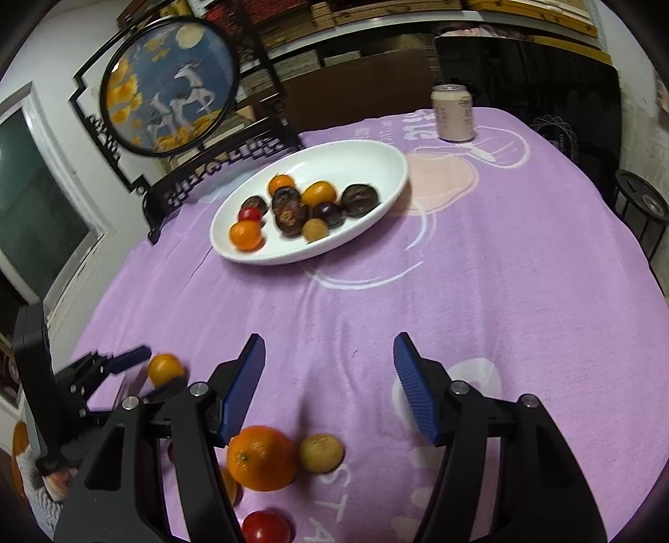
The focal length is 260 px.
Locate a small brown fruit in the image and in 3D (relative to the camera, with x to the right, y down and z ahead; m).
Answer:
(321, 452), at (-0.006, 0.102, 0.120)

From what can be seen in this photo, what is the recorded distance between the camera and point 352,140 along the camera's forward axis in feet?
1.15

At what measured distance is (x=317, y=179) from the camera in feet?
1.17

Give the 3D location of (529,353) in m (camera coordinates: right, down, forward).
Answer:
(0.128, 0.052, 0.123)

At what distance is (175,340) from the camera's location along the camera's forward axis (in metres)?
0.24

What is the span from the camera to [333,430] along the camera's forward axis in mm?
141

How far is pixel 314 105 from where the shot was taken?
0.98 metres

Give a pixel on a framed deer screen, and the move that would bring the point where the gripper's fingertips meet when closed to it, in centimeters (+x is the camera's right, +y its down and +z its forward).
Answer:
(167,84), offset (-31.2, -39.6, 18.4)

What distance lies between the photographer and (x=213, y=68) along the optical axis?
328 mm

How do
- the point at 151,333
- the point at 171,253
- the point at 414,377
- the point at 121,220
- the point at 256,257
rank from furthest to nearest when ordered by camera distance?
1. the point at 121,220
2. the point at 171,253
3. the point at 151,333
4. the point at 256,257
5. the point at 414,377

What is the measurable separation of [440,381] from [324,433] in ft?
0.28

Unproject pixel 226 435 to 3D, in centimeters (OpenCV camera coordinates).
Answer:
(-3.2, 4.9, 6.2)

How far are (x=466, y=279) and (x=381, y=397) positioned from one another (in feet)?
0.35

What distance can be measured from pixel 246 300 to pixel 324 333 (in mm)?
97

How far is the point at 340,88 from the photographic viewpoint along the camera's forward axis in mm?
893

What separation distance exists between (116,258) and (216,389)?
4.743 ft

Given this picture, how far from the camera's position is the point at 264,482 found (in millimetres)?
104

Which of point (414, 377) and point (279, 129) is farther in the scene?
point (279, 129)

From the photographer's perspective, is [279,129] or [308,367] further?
[279,129]
